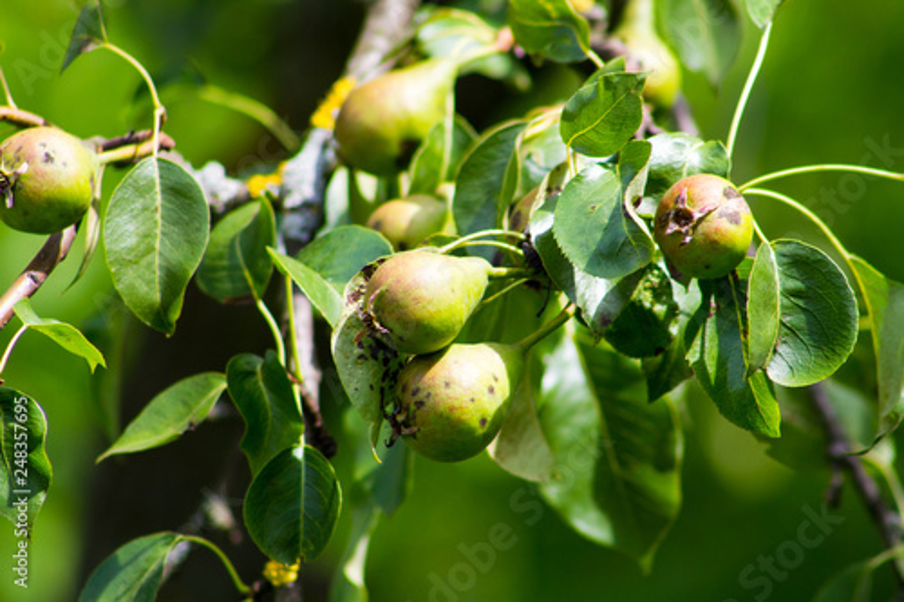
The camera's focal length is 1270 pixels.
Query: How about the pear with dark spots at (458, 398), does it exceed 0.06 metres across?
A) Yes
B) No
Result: B
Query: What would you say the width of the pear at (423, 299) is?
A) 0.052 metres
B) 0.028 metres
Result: B
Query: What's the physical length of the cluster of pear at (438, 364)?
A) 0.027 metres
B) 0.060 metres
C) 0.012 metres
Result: B
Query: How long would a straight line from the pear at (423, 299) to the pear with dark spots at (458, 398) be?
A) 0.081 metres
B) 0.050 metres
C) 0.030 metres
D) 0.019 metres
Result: C
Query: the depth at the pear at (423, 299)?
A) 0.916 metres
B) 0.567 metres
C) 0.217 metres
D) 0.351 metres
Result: D
